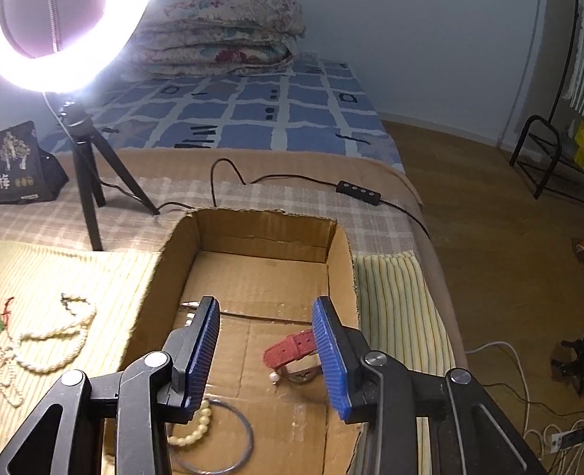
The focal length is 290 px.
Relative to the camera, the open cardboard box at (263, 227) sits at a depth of 31cm.
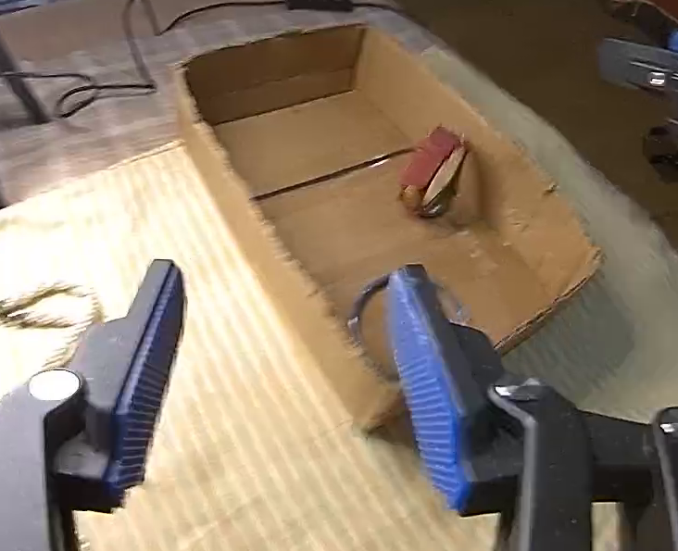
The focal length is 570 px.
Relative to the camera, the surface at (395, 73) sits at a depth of 41cm.
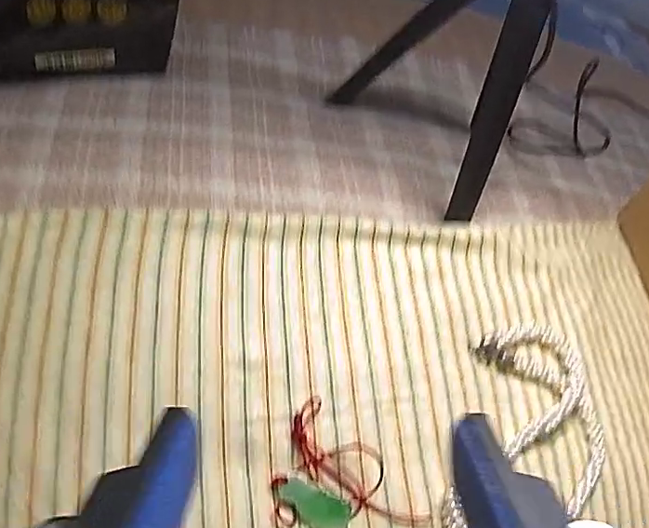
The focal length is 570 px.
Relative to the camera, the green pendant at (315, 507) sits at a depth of 21cm.
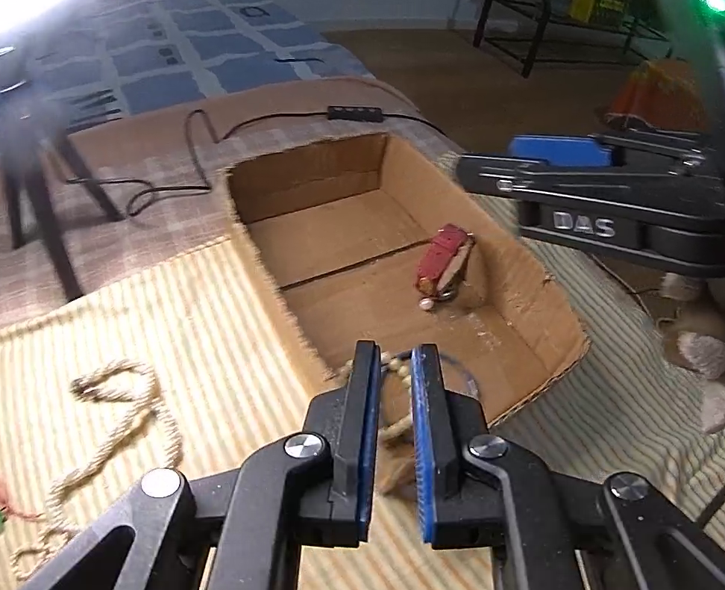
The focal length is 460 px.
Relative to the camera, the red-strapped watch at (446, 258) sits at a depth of 32cm.
